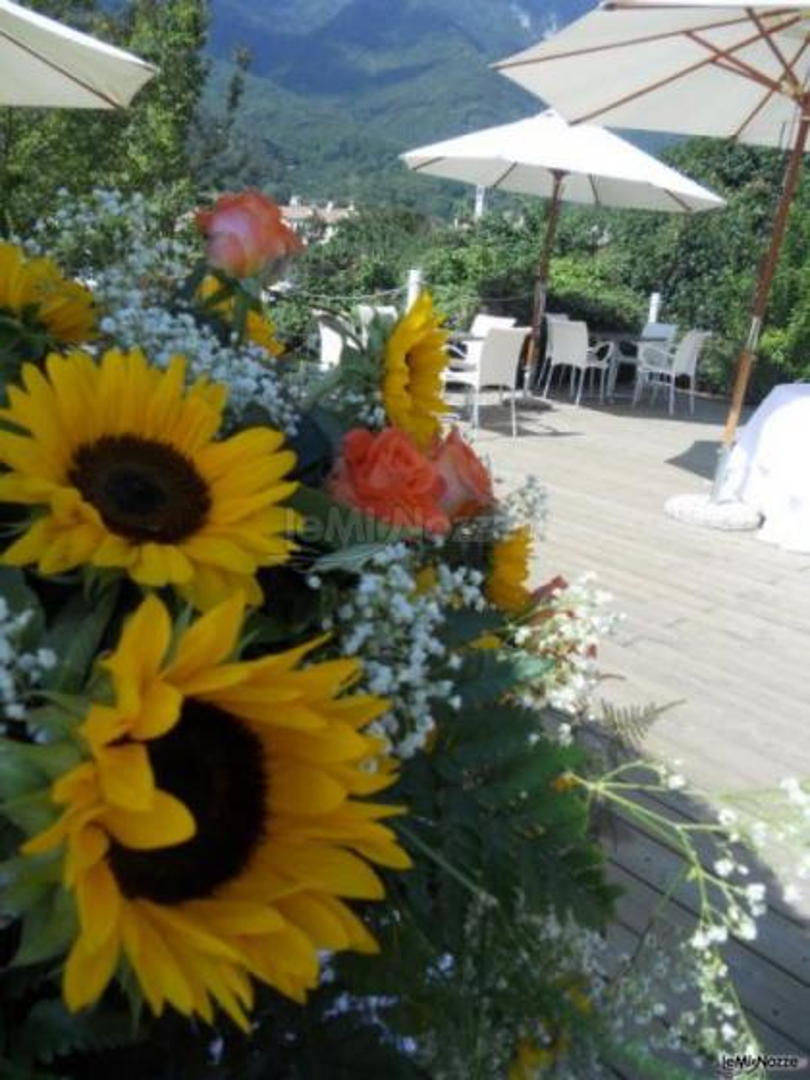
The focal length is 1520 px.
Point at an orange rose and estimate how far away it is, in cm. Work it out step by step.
Pixel: (388, 481)
Opposite edges: (342, 448), (448, 519)
Size in pixels = √((448 − 342)² + (519 − 448)²) = 128 px
True size ≈ 5.5 cm
Distance = focal length × true size / size in pixels = 1520 × 5.5 / 128 = 65.3 cm
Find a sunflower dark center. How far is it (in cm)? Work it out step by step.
Pixel: (213, 801)
Opposite edges: (168, 903), (232, 716)
Size in pixels = √((232 − 168)² + (903 − 716)²) = 198 px
True size ≈ 6.9 cm
Distance = focal length × true size / size in pixels = 1520 × 6.9 / 198 = 53.0 cm
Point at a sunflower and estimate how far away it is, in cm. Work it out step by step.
Pixel: (216, 818)
Opposite edges: (186, 1011), (240, 598)
Size in pixels = √((240 − 186)² + (1011 − 598)²) = 417 px
True size ≈ 14.0 cm
Distance = focal length × true size / size in pixels = 1520 × 14.0 / 417 = 51.0 cm
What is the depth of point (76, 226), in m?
0.813
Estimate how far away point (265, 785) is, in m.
0.542
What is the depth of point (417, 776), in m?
0.636
